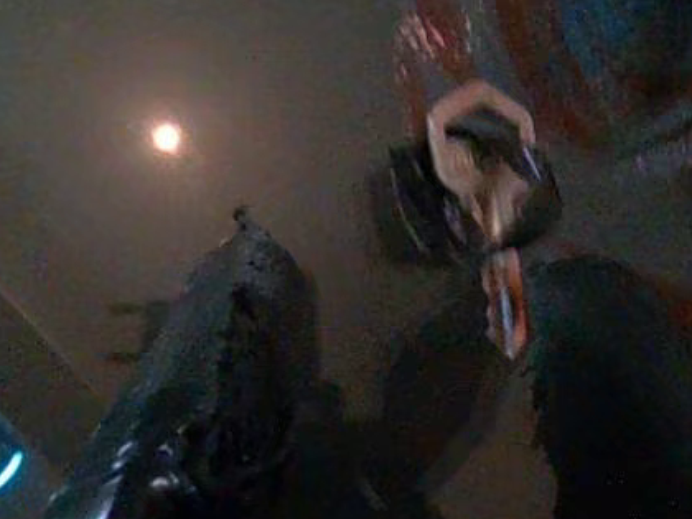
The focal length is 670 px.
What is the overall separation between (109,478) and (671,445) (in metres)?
0.05

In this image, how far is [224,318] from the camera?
0.08 metres

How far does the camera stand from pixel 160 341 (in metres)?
0.08

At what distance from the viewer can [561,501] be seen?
0.08 meters

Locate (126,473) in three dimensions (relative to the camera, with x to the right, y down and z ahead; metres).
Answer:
(-0.020, 0.019, 0.062)

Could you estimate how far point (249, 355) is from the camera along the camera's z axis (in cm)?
7.7

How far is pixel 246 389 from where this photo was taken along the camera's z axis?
2.90 inches

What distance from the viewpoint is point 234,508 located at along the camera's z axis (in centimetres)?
6.9

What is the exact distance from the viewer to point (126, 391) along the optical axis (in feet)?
0.24

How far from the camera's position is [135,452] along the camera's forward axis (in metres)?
0.06

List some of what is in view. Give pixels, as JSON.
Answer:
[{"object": "keys", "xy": [481, 182]}]

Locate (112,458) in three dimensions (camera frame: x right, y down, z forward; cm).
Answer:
(-2.2, 1.9, 6.4)
